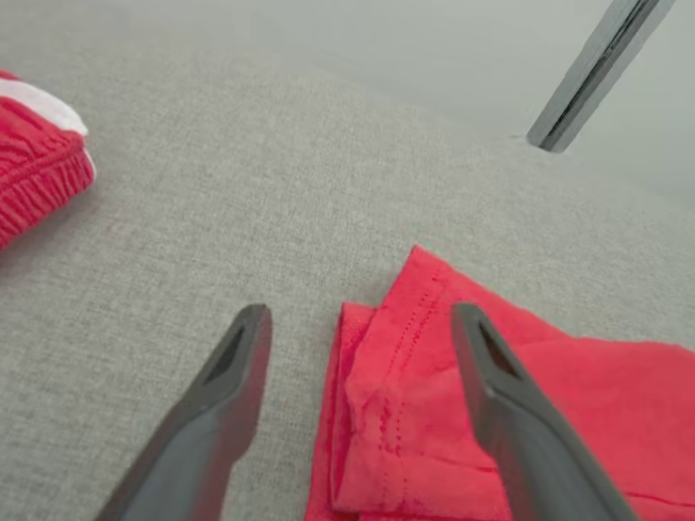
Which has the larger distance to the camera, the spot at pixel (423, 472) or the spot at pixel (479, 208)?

The spot at pixel (479, 208)

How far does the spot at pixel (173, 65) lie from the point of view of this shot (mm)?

287 mm

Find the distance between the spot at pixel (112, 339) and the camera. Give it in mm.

148 mm

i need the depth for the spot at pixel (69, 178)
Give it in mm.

163 mm

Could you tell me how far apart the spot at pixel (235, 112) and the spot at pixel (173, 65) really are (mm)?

61 mm

